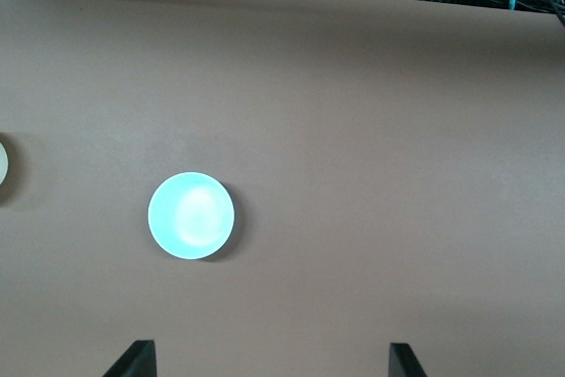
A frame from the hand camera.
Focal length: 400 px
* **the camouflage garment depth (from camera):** No camouflage garment in this image
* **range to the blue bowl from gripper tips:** 18in
